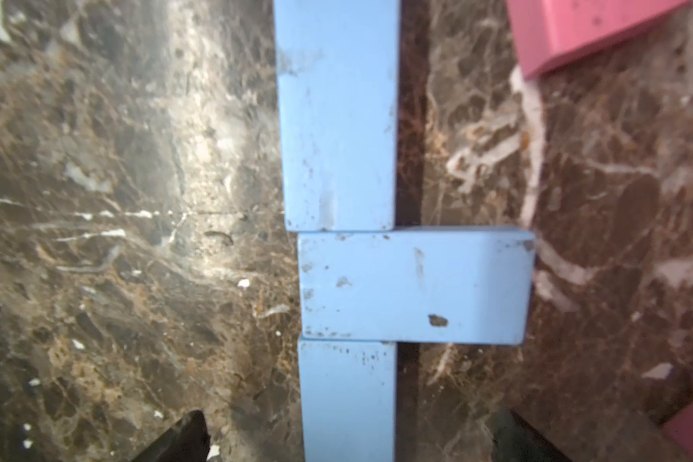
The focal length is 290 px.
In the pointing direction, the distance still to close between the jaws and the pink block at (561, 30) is 1cm.
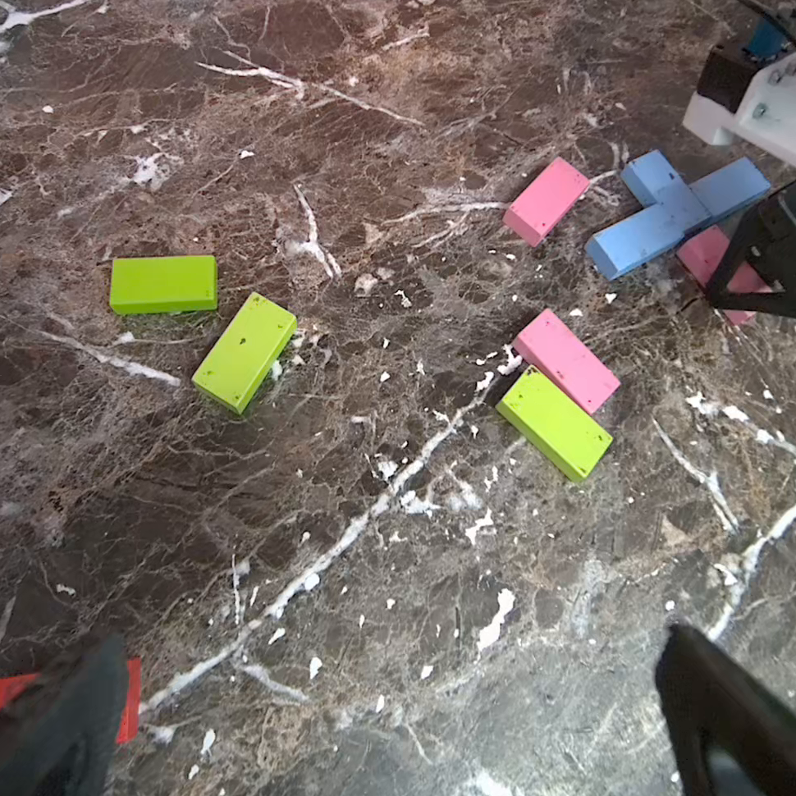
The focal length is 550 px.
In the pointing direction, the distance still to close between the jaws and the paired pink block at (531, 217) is 30cm.
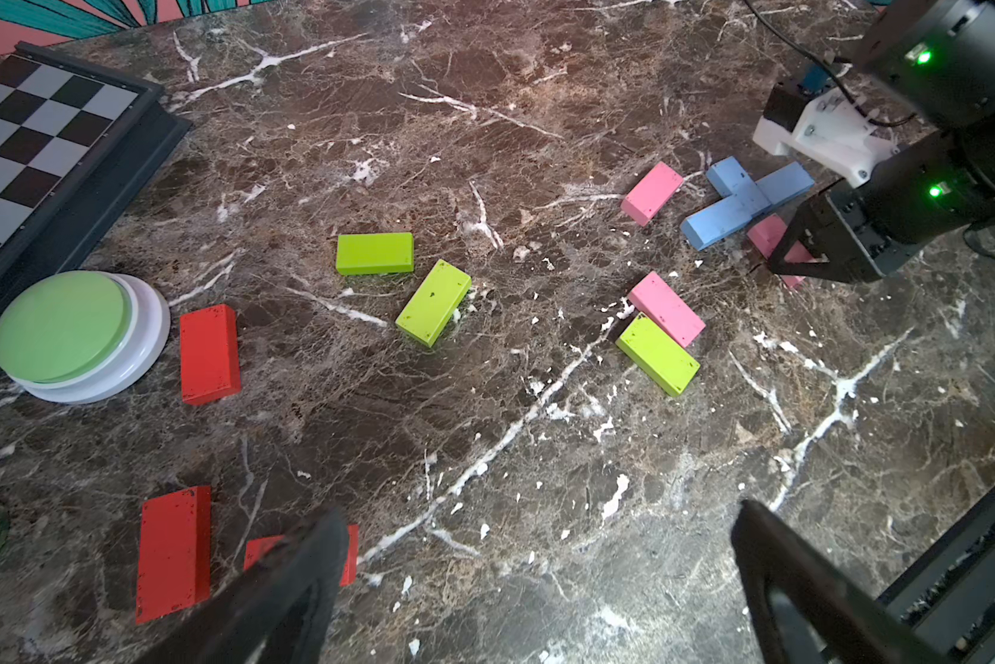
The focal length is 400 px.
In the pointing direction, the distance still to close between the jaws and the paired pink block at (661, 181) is 32cm.
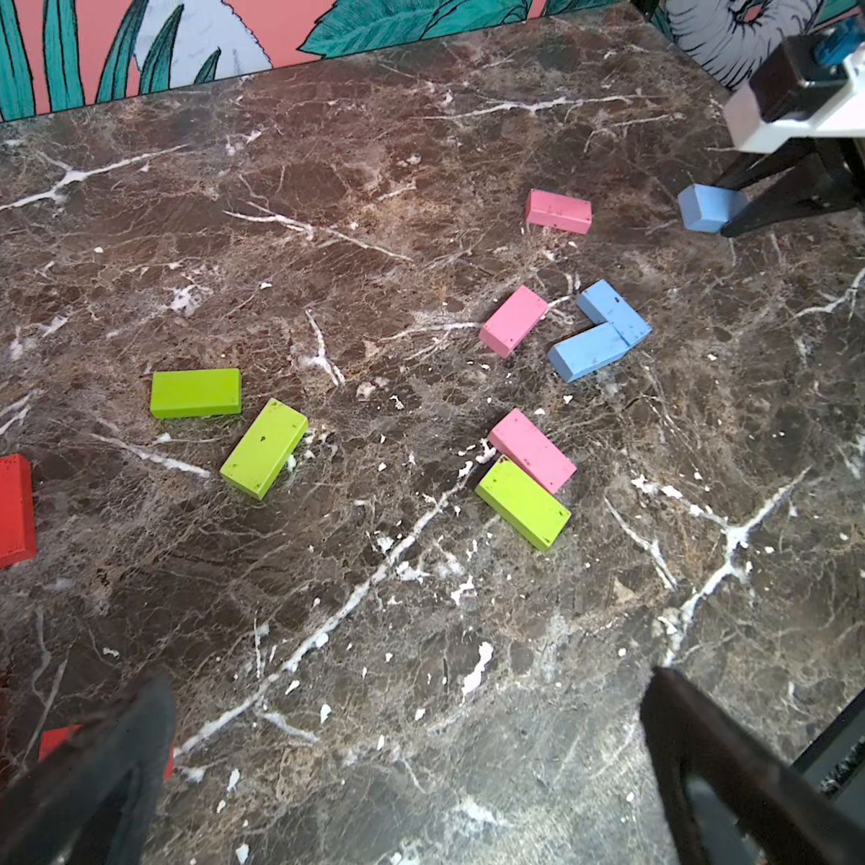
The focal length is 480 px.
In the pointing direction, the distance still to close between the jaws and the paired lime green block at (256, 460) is 21cm.
